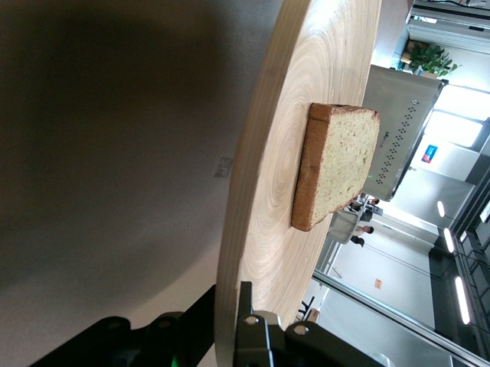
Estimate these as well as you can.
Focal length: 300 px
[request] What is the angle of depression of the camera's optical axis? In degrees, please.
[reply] 22 degrees
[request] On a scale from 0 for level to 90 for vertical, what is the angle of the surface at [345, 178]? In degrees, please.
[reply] 12 degrees
